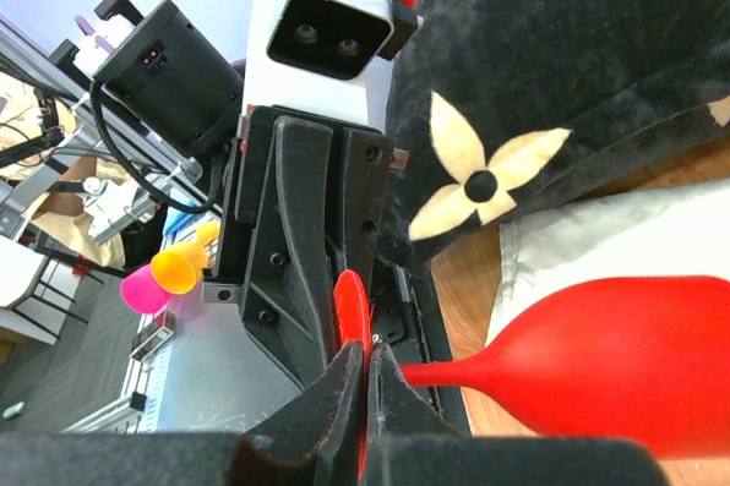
Prompt: Left or right of the gripper: the white cloth at 719,229?
Response: Right

Prompt: Report the distance the white cloth at 719,229 lies ahead of the fingertips along the gripper's heading. (Unit: cm)
Response: Around 22.1 cm

